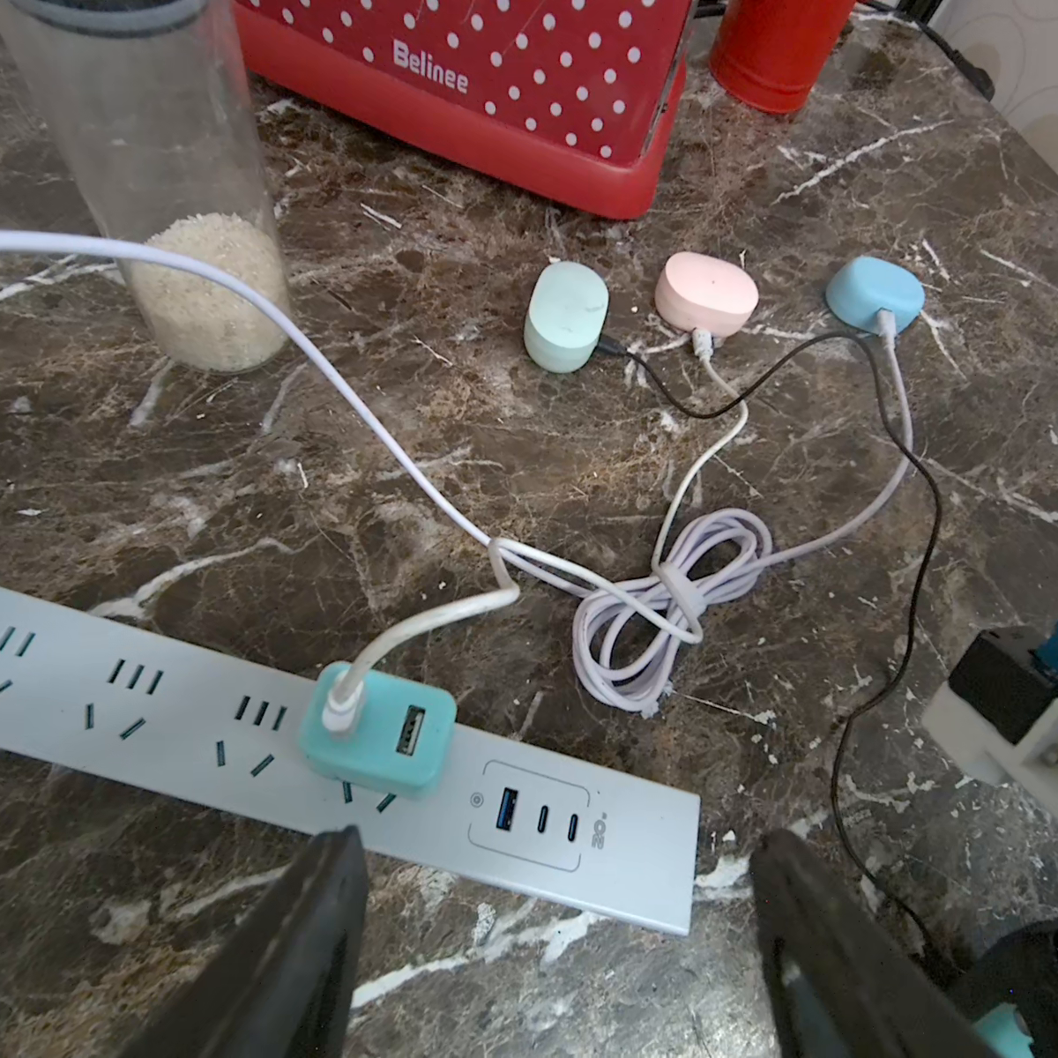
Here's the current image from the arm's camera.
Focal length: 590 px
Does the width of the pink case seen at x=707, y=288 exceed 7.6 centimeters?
no
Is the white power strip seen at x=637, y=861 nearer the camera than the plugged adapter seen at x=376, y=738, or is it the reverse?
plugged adapter
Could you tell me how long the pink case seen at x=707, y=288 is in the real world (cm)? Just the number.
6.0
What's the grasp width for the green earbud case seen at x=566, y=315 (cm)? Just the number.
4.0
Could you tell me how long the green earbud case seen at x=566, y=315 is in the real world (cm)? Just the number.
5.9
